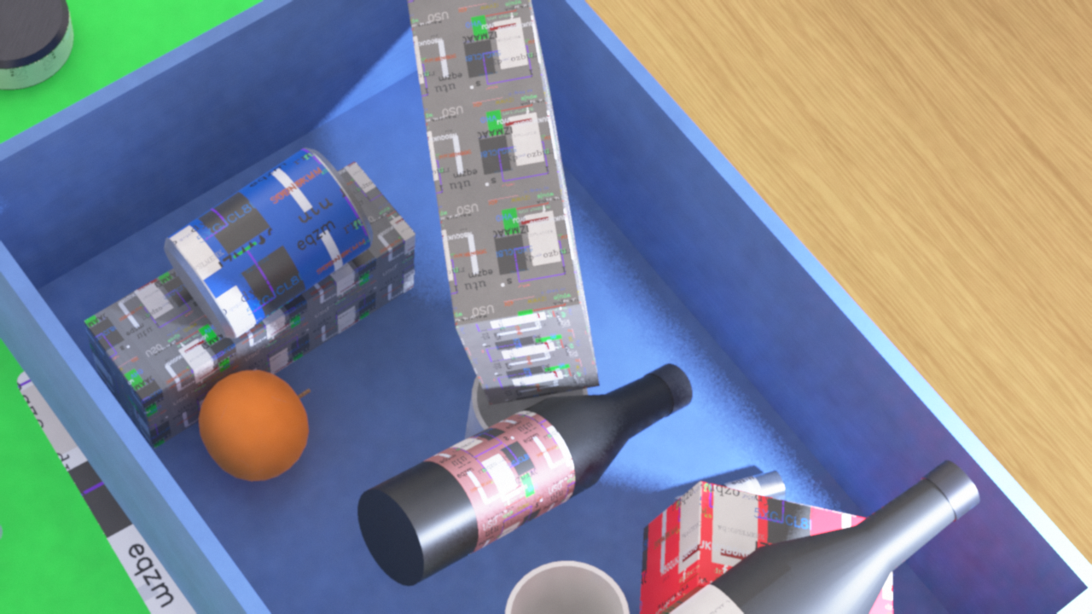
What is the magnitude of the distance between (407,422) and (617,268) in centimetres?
18.7

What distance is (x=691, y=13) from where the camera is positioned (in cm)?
237.0

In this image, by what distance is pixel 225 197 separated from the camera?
53.53 inches

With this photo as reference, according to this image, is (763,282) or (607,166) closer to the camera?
(763,282)

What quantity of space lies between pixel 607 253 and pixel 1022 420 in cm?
94.5

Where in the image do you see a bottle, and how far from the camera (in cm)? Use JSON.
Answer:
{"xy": [508, 474], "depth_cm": 112.7}

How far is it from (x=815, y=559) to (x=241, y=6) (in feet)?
2.087

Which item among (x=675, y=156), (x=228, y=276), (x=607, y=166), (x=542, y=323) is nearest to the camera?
(x=542, y=323)

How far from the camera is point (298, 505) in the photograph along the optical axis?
1.264m

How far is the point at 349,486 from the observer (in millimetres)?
1273

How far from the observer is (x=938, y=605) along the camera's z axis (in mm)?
1276

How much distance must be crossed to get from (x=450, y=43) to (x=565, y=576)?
12.31 inches

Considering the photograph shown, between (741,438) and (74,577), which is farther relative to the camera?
(741,438)

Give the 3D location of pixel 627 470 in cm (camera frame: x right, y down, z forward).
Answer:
(5.4, 10.8, 129.7)

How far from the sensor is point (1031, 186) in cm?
230.6

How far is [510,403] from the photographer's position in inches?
51.43

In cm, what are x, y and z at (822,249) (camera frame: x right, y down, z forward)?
(31.5, -6.6, 223.9)

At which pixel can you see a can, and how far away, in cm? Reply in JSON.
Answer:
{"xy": [270, 242], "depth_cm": 118.0}

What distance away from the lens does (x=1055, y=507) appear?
212.3 cm
